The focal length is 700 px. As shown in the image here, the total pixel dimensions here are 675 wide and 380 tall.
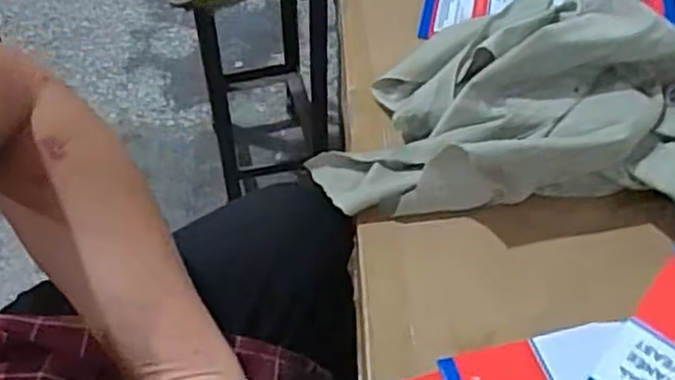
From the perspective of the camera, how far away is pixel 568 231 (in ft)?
1.563

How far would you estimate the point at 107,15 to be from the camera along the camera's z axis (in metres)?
1.687

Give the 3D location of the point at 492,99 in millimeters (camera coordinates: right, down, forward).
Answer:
(103, -63, 483)

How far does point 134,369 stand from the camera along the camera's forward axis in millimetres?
379

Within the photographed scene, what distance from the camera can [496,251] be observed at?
1.538ft

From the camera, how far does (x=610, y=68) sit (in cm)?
49.8

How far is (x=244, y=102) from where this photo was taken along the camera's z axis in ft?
4.888

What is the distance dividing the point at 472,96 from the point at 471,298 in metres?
0.133

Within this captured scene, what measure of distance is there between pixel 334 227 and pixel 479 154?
0.349ft

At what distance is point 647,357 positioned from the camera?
346mm

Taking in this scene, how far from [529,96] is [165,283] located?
0.268 m

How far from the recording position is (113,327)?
14.81 inches

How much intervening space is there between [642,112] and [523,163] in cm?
8.9

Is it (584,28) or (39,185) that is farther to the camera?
(584,28)

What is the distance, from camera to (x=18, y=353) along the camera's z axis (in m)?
0.425

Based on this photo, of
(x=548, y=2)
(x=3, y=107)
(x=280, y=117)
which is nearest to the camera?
(x=3, y=107)

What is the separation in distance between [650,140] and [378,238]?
184 mm

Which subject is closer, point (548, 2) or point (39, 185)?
point (39, 185)

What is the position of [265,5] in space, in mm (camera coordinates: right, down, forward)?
(-181, -461, 1704)

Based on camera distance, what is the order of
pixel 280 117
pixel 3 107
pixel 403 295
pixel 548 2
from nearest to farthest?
pixel 3 107, pixel 403 295, pixel 548 2, pixel 280 117

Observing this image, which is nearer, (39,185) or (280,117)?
(39,185)

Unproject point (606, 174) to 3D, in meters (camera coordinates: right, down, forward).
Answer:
(0.168, -0.013, 0.469)

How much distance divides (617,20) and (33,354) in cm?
42.9
